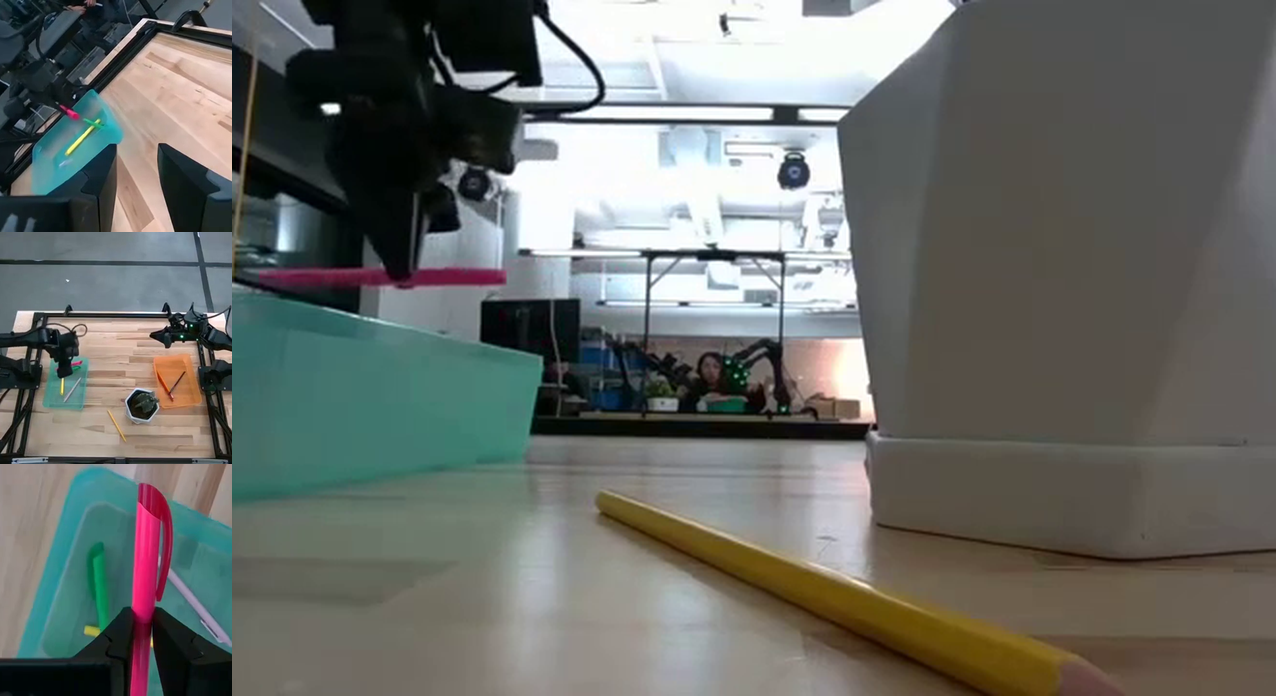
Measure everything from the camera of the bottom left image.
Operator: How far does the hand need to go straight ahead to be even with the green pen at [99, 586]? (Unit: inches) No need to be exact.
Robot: Approximately 4 inches.
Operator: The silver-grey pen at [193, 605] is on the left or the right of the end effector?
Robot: It's right for the silver-grey pen at [193, 605].
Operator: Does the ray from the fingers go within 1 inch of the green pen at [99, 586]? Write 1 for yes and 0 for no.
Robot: 0
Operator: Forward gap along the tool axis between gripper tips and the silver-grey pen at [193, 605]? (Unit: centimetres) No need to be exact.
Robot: The silver-grey pen at [193, 605]: 11 centimetres.
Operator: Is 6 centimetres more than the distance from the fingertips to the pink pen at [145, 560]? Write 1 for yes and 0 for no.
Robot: 1
